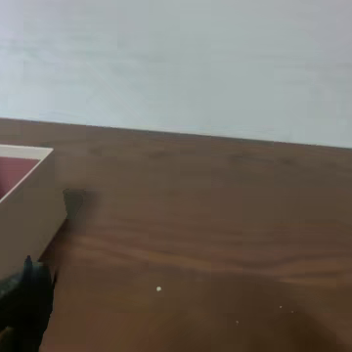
[request] How far away along the pointing direction is the container located at (1,235) from the gripper fingertips? Answer in mm.
[reply] 142 mm.
[request] Determine if the container located at (1,235) is positioned left of the end effector.
[reply] Yes.
